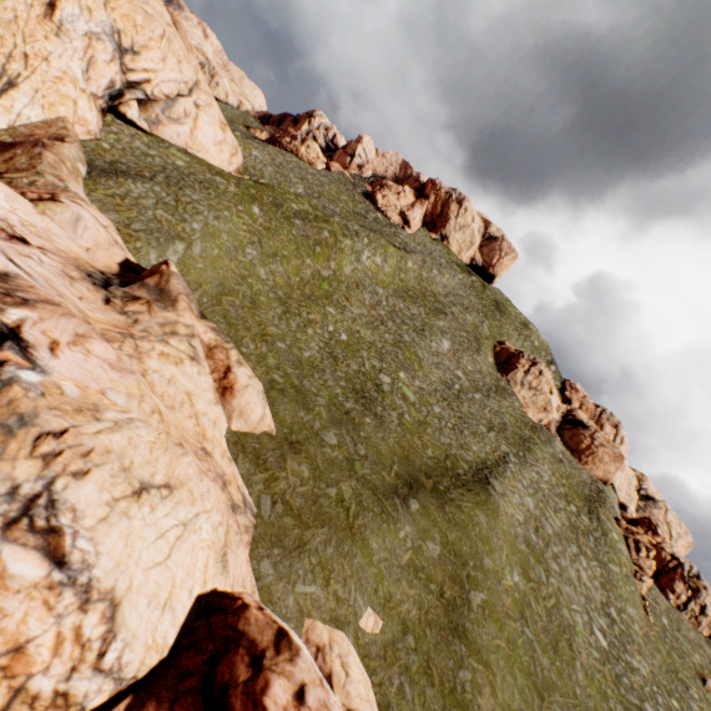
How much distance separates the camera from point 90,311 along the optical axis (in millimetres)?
16152

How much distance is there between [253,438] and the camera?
2103 centimetres

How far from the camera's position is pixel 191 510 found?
1076 centimetres

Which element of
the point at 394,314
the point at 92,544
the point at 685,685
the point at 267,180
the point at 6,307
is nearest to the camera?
the point at 92,544

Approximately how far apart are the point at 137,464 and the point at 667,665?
43.7 metres

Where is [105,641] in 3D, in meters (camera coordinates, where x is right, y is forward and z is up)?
(-5.17, 8.32, -5.93)

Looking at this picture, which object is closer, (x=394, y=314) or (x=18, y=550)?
(x=18, y=550)

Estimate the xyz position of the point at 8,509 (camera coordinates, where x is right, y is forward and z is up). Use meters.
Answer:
(-6.45, 7.50, -2.86)

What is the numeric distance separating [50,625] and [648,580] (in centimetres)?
5214

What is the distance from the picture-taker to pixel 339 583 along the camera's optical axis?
17093 mm

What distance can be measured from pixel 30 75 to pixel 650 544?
7090cm

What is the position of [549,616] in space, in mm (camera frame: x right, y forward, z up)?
(12444, 25332, -16717)

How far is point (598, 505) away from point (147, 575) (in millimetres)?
48650

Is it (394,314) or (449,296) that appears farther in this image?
(449,296)

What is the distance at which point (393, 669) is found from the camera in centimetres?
1579

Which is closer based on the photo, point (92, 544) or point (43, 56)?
point (92, 544)

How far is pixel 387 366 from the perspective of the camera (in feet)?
129

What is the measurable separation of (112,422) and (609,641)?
3604 cm

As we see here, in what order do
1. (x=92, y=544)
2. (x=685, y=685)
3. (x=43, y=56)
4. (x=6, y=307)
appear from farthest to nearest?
(x=685, y=685)
(x=43, y=56)
(x=6, y=307)
(x=92, y=544)

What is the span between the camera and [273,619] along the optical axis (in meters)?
10.2

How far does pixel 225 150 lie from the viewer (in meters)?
43.3

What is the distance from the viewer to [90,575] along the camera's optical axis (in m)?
8.16

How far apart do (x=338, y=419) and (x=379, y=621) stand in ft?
42.2
